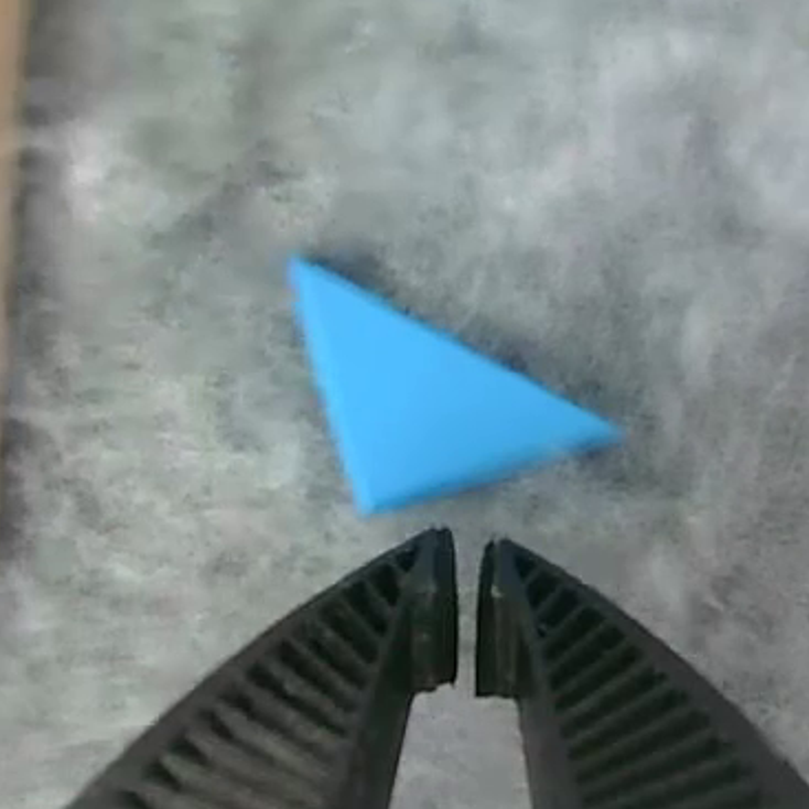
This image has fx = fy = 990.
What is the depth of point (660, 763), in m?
0.090
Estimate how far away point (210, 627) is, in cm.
13.3
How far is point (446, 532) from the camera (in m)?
0.128
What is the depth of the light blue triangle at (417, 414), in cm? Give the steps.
Physical size: about 2.4 cm
Edge pixels: (364, 513), (458, 341)
Size in the image = sqrt((458 - 364)^2 + (513 - 341)^2) = 196 px
Depth = focal length * physical size / size in the image = 990 * 2.4 / 196 = 12.1 cm
